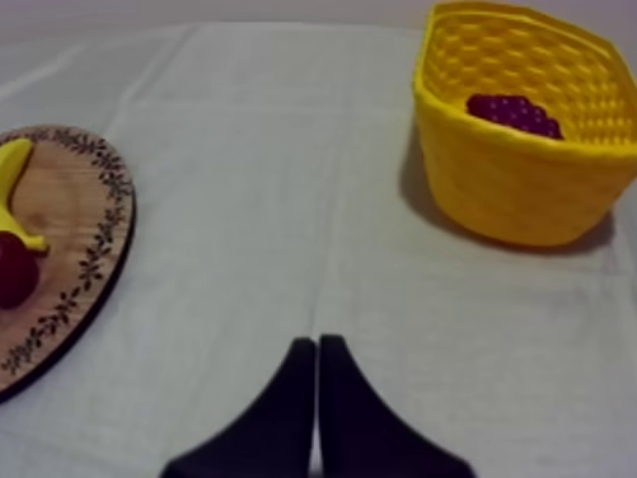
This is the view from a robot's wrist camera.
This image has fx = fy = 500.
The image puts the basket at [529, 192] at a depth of 28.4 centimetres.
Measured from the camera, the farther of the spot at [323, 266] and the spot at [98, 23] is the spot at [98, 23].
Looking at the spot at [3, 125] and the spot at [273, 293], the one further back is the spot at [3, 125].
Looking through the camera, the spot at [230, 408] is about 25.9 centimetres away.
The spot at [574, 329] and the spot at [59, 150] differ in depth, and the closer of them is the spot at [574, 329].
